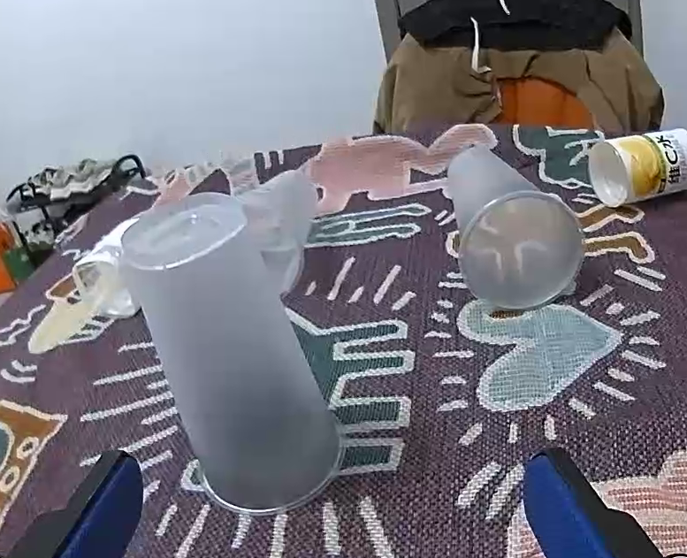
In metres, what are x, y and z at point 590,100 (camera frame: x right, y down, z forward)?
(0.490, -0.360, 0.968)

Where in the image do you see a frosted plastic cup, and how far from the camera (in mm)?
(233, 357), 231 mm

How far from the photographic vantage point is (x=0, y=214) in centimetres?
210.0

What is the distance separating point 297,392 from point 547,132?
45.6cm

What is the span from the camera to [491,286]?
1.187 ft

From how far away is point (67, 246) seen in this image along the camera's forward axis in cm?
65.3

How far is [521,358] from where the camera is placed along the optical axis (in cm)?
32.9

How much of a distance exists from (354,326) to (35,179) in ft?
6.83

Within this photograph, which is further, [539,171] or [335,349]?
[539,171]

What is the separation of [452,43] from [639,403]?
98.1 cm

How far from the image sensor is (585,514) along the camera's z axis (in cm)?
8.5

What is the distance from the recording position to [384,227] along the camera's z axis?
0.51 metres

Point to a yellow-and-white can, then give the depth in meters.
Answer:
(653,164), 0.429 meters

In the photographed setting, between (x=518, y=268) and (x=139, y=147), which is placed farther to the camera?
(x=139, y=147)

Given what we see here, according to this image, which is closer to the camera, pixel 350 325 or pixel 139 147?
pixel 350 325

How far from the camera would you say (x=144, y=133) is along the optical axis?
6.590 ft

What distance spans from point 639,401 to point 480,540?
124 mm

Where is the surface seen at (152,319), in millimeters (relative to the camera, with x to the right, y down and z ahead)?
(-82, 17, 225)

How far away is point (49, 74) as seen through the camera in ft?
6.25
